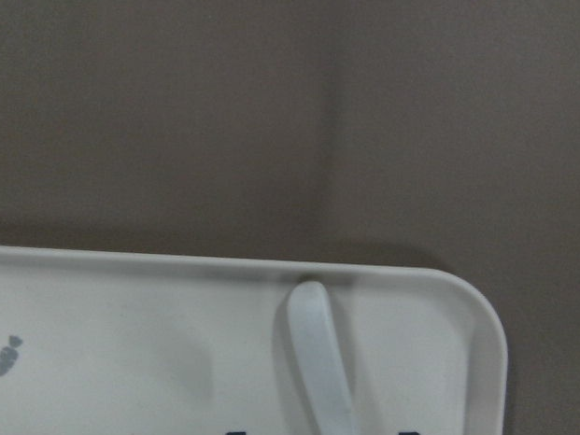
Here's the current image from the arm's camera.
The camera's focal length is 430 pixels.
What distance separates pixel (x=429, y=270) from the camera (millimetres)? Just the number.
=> 168
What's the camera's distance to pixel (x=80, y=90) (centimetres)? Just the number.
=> 17.4
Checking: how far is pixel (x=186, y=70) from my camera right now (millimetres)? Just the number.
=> 175
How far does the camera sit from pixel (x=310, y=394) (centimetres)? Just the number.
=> 16.1
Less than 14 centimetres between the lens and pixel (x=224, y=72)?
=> nope
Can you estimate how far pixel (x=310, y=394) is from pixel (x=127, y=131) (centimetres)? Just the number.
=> 12.5
